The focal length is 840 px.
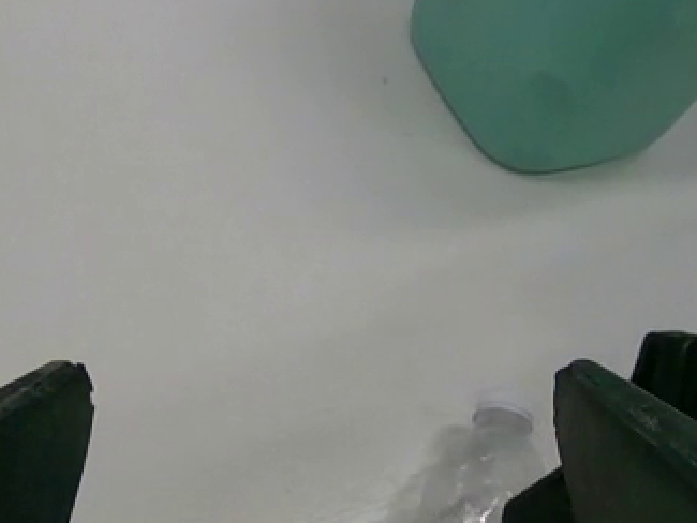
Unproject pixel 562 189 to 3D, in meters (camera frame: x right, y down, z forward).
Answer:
(0.155, -0.052, 0.606)

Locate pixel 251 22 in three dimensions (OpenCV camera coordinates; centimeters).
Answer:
(-7.0, -17.4, 61.5)

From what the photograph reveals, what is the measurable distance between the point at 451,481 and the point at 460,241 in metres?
0.168

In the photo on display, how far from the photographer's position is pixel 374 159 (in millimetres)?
573

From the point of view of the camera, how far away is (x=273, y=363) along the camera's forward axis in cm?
46.7

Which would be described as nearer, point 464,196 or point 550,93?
point 550,93

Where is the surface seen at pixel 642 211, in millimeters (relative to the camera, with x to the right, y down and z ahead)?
(216, -37, 615)

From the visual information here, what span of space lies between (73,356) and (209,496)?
102 mm

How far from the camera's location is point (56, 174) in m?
0.498

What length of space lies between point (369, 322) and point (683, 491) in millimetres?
409

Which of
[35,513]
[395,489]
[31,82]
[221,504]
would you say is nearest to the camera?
[35,513]

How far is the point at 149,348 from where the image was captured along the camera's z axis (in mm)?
452

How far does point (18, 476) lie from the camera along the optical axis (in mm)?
119

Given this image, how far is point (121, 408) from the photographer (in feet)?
1.410

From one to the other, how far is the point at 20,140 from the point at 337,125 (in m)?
0.205

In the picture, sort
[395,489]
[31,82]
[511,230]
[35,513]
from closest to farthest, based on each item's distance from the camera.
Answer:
[35,513]
[395,489]
[31,82]
[511,230]

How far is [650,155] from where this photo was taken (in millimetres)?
654

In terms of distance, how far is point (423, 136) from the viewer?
0.598 meters

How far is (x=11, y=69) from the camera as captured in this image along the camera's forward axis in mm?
532

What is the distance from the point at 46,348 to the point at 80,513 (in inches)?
3.54

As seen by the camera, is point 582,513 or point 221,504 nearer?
point 582,513

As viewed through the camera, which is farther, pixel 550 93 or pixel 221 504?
pixel 550 93

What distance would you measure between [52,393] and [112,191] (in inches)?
15.19
